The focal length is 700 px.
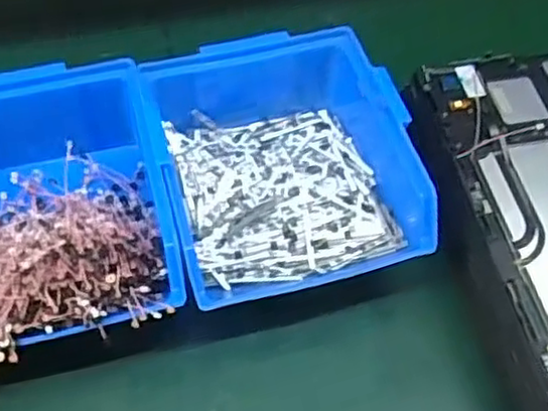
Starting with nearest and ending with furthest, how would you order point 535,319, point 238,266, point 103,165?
1. point 535,319
2. point 238,266
3. point 103,165

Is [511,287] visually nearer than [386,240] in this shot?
Yes

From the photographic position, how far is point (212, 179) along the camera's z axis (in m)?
0.39

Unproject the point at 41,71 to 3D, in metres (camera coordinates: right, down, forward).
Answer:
(-0.119, -0.069, 0.360)

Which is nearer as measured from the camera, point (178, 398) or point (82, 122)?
point (178, 398)

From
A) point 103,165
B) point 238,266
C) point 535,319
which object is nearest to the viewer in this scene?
point 535,319

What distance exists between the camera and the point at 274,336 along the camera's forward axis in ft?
1.18

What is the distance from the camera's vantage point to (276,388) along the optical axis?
0.34 metres

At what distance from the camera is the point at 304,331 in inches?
14.20

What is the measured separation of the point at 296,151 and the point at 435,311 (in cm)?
11.8

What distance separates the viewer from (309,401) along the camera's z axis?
0.34 m

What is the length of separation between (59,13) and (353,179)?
93.6 centimetres

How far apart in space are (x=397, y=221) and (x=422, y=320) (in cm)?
5.3

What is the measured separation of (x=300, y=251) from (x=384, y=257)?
0.142 feet

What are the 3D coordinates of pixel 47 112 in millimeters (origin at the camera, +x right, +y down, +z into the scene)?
(-123, -51, 383)

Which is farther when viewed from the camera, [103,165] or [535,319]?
[103,165]

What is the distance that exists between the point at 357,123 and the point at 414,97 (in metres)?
0.04

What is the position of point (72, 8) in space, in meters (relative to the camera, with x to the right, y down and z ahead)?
(-0.338, -0.329, 1.181)

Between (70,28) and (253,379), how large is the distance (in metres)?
0.99

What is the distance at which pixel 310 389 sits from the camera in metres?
0.34

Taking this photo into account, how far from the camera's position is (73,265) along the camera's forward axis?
0.32 metres

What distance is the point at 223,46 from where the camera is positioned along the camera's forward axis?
37.8 cm

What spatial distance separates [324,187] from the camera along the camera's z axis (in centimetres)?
38.7
